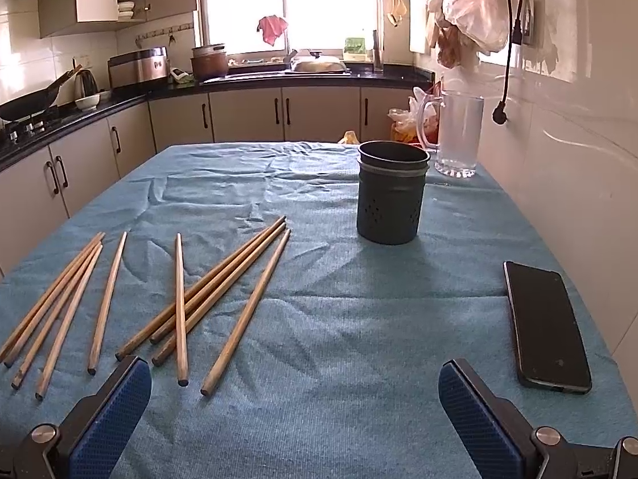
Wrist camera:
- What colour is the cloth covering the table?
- Blue
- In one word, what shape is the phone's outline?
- Rectangular
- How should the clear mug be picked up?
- Grip it gently by its handle and keep it upright, as it may be breakable.
- How wide does the dark perforated utensil holder at [392, 196] measure in millimeters?
- about 72 millimeters
- From this vantage point, how far off is the dark perforated utensil holder at [392, 196] in millimeters?
- about 355 millimeters
